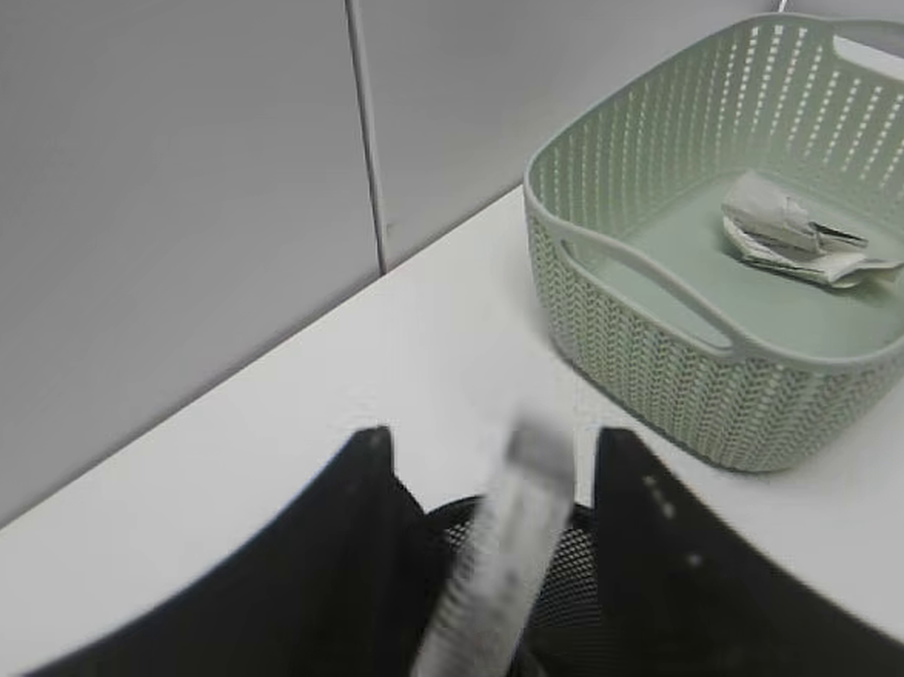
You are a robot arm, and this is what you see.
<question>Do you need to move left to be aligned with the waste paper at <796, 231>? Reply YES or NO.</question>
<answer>NO</answer>
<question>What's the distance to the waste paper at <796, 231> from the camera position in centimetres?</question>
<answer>35.2 cm</answer>
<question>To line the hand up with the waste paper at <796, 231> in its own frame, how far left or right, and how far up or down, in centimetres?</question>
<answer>right 14.5 cm / down 3.0 cm</answer>
